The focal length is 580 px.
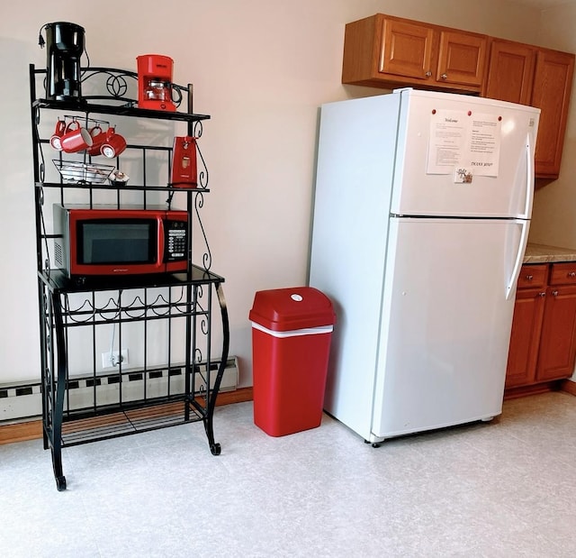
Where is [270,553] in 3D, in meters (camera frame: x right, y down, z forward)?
(-0.06, 0.97, 2.04)

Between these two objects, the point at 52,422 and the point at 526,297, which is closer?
the point at 52,422

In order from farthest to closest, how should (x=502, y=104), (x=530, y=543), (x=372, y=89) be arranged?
(x=372, y=89) → (x=502, y=104) → (x=530, y=543)

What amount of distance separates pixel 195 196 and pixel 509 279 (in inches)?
66.5

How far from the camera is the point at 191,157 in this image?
255 centimetres

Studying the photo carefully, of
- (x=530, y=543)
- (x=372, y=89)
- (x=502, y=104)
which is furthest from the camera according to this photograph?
(x=372, y=89)

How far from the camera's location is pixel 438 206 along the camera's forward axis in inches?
107

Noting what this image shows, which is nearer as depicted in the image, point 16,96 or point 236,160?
point 16,96

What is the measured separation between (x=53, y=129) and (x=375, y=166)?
4.86 ft

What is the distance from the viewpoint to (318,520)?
7.36ft

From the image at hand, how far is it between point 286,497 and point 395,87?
2308mm

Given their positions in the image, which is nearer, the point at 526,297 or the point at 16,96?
the point at 16,96

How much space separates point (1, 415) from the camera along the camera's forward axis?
2.65m

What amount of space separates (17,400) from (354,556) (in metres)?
1.68

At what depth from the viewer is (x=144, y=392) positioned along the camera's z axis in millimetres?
2953

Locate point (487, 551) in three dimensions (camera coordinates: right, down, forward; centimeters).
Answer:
(73, 100, 212)

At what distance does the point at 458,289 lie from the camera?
2879 millimetres

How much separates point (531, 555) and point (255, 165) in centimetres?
218

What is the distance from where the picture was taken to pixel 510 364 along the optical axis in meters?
3.46

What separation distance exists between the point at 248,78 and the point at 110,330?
1.47 metres

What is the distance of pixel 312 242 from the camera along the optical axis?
331cm

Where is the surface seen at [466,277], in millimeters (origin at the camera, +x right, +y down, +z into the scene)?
(892, -9, 2883)

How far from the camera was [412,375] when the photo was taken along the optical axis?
2.86 meters
